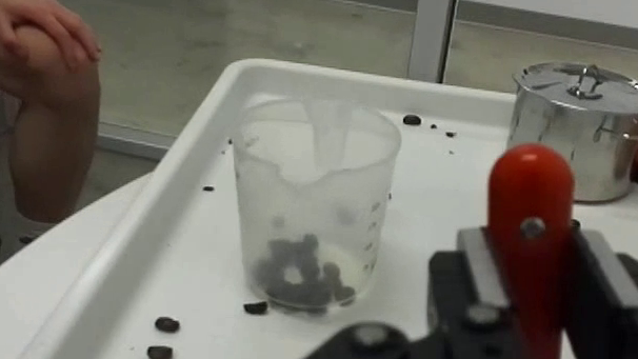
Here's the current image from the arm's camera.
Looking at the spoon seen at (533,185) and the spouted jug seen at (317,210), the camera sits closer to the spoon.
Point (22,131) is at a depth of 1.176 meters.
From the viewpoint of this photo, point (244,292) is 0.390 meters away.
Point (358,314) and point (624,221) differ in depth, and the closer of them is point (358,314).
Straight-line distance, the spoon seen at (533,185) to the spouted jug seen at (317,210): 0.191 meters.
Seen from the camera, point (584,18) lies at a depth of 2.927 meters.
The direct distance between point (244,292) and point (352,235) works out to 0.069 meters.
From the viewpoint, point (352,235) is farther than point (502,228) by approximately 0.196 meters.
